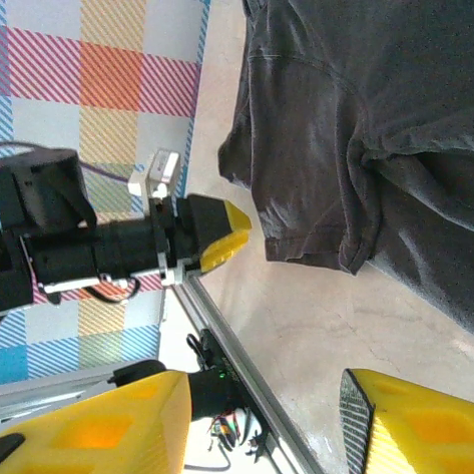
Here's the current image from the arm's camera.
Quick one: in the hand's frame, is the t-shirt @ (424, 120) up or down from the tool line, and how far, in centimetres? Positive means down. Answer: -3.4
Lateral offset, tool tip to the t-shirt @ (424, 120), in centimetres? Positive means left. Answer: -9.8
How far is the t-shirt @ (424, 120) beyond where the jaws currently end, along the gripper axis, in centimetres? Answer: 17.7
